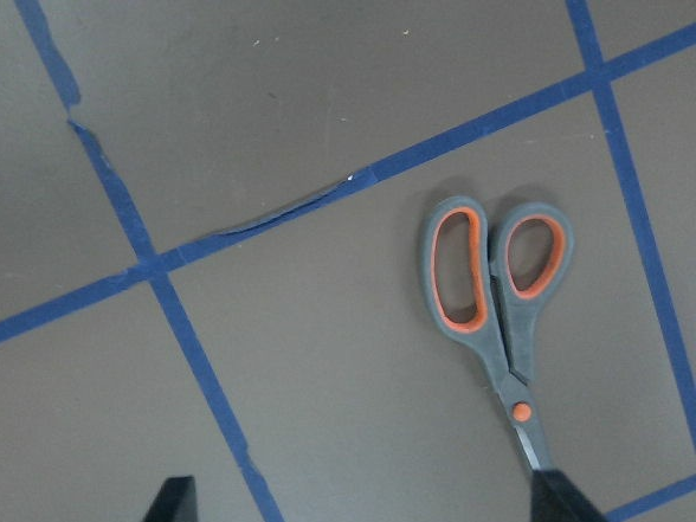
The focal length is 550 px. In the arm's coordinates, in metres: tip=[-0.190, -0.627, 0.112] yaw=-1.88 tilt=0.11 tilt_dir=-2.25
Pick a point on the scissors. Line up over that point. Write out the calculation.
Scissors: pixel (500, 332)
Going straight down, the gripper lands at: (319, 361)
Gap right in the picture ~ 0.093 m
Gap up in the picture ~ 0.014 m
Picture right, in the arm's axes = (cos(yaw), sin(yaw)) = (cos(-1.88), sin(-1.88)) = (-0.304, -0.953)
Picture up, in the arm's axes = (-sin(yaw), cos(yaw)) = (0.953, -0.304)
Move = gap right * picture right + gap up * picture up = 0.093 * (-0.304, -0.953) + 0.014 * (0.953, -0.304) = (-0.015, -0.093) m
Goal = tip + move = (-0.190, -0.627) + (-0.015, -0.093) = (-0.205, -0.720) m
Length of the move = sqrt((-0.015)**2 + (-0.093)**2) = 0.094 m
Lined up before the move (within 0.02 m)? 0.094 >= 0.02, so no
